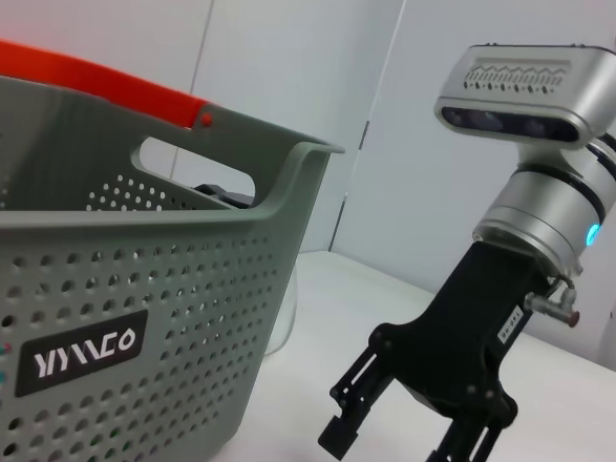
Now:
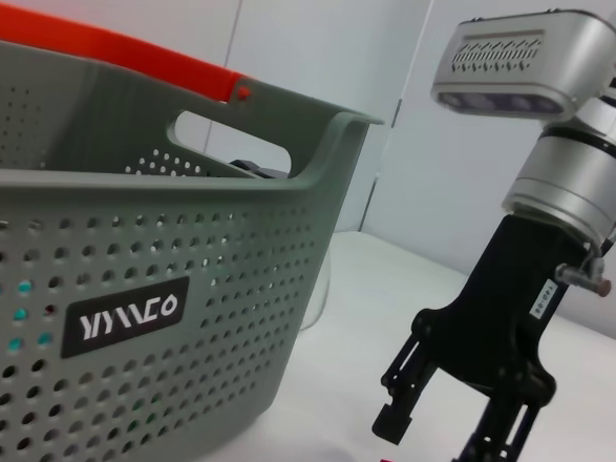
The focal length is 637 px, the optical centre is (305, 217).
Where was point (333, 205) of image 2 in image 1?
[295, 232]
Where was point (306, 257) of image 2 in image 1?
[269, 285]
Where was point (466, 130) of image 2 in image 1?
[432, 151]
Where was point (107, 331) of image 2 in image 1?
[63, 368]
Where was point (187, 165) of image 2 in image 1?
[152, 191]
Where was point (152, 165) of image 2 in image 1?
[116, 191]
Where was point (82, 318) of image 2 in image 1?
[36, 356]
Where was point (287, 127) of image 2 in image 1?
[250, 154]
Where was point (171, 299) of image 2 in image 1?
[129, 333]
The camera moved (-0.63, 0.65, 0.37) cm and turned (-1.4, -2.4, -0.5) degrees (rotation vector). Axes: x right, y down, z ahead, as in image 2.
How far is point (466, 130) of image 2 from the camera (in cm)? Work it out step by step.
Match in image 1: (432, 151)
Lens distortion: small
With the camera's turn undone = (432, 151) rotated by (1.4, 2.4, 0.5) degrees = (461, 136)
Parallax in y = 136 - 130 = 6 px, too small to triangulate
Estimated depth: about 89.7 cm
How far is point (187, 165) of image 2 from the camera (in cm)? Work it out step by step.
Match in image 1: (152, 191)
Lens distortion: small
With the camera's turn undone = (152, 191) rotated by (1.4, 2.4, 0.5) degrees = (180, 174)
Parallax in y = 174 - 165 = 9 px, too small to triangulate
Estimated depth: about 47.3 cm
